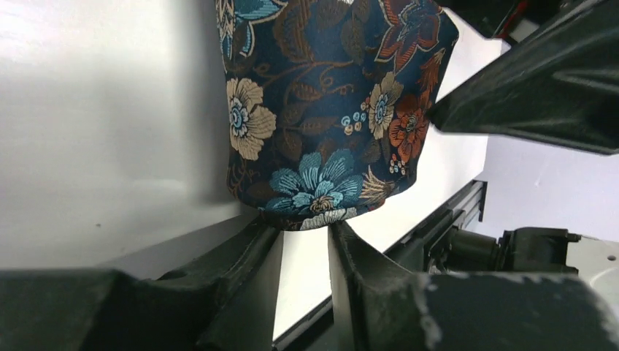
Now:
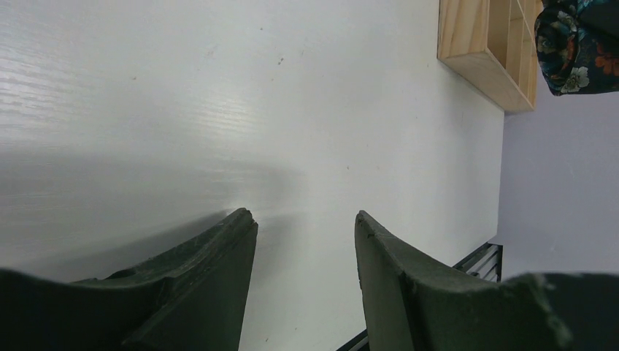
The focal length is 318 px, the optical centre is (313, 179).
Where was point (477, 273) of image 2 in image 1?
[462, 210]
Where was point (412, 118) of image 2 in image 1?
hidden
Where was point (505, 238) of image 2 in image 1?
[490, 172]
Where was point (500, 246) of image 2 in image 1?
[485, 183]
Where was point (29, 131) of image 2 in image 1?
out of view
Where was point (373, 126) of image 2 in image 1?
hidden
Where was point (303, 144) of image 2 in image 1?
hidden
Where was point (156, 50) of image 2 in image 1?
out of view
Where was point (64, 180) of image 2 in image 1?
out of view
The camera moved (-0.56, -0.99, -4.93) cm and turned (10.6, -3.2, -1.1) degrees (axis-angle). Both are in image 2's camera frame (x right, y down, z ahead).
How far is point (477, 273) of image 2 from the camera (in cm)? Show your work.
In image 1: (462, 210)
Lens distortion: small
Corrected for the turn = (462, 210) rotated by (-10.6, 3.2, 1.1) degrees = (489, 276)
Disparity in x = 489 - 477 = 12 px
Pixels from centre = 489 - 313 = 176 px
Depth = (focal length * move right - pixels from centre * move ahead) / disparity = (318 * (-0.56) - 176 * (-4.93)) / 12 = (-178.08 - (-867.68)) / 12 = 689.6 / 12 = 57.5 cm
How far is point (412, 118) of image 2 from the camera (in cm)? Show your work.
In image 1: hidden, so can't triangulate
Depth by eye ≈ 30.8 cm
